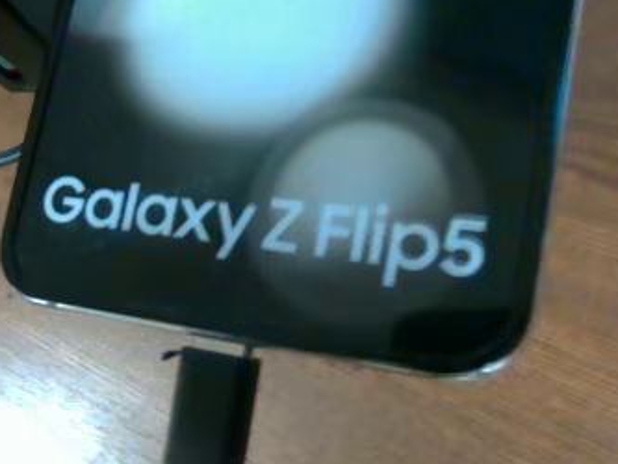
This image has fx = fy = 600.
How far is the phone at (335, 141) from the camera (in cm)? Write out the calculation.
True size ≈ 7.0 cm
Edges: (38, 93), (551, 177)
Size in pixels = √((551 − 38)² + (177 − 93)²) = 520 px
Distance = focal length × true size / size in pixels = 600 × 7.0 / 520 = 8.1 cm
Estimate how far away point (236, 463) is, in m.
0.083
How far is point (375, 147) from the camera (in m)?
0.073
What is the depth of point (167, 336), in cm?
32.3
